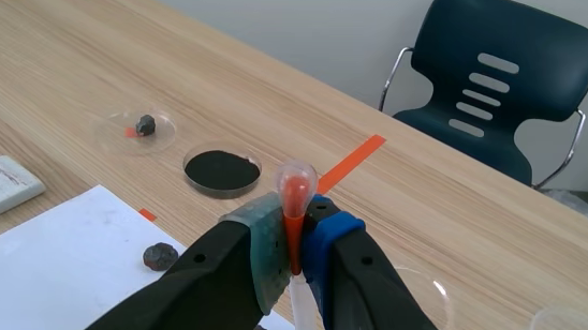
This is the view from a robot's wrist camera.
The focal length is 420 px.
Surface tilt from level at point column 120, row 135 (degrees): 0
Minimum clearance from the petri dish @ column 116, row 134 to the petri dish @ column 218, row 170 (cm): 3.0
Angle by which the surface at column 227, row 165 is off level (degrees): 1
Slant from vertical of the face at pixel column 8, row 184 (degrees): 84
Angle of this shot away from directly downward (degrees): 51
